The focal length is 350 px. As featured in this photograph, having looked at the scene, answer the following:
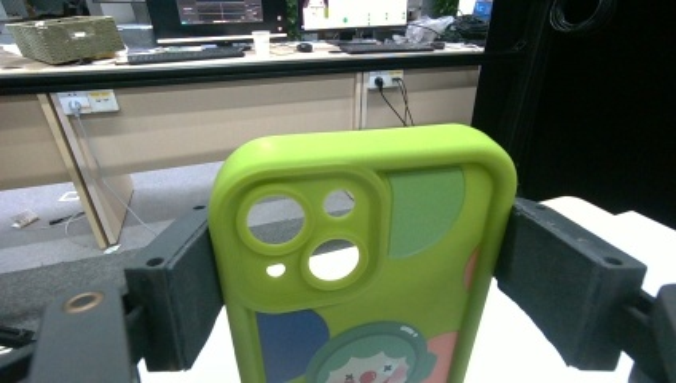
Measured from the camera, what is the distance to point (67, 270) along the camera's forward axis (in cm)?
143.8

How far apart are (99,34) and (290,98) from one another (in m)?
0.79

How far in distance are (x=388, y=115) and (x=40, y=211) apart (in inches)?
74.58

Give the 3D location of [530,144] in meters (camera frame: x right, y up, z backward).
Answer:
(0.768, 0.190, -1.369)

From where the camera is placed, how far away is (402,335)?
103 mm

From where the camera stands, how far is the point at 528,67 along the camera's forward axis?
48.01 inches

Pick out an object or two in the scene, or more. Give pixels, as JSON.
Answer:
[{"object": "lime-green phone case", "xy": [362, 257]}]

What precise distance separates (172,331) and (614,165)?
139.1 cm

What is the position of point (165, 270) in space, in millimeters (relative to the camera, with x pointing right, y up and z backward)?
(-32, -15, -64)

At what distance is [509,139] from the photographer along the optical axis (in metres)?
1.36

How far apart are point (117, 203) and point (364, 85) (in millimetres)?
1336

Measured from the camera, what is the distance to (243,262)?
3.26 inches

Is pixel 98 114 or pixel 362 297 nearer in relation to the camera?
pixel 362 297

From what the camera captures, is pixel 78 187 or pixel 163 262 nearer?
pixel 163 262

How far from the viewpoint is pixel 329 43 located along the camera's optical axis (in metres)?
1.72

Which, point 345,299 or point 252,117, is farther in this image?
point 252,117

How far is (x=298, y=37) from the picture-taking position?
1737 mm

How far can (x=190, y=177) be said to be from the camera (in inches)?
86.50
